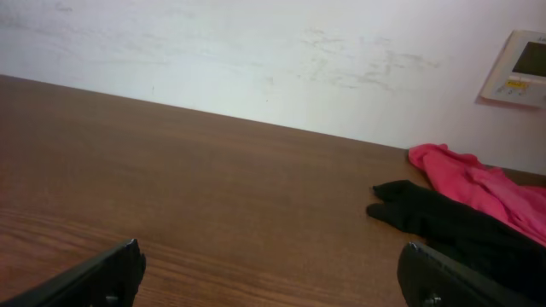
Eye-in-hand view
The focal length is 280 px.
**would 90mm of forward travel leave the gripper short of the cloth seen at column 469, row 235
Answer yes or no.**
Yes

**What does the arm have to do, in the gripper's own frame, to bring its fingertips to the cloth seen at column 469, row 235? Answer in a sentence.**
You'd move 245mm to the right, 163mm down and 196mm forward.

